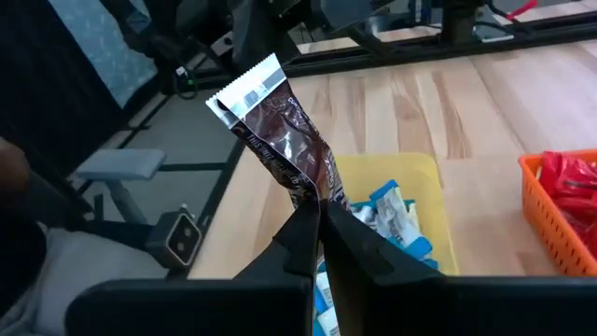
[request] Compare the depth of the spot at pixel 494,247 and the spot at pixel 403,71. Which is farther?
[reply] spot at pixel 403,71
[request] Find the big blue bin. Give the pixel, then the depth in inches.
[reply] not in the image
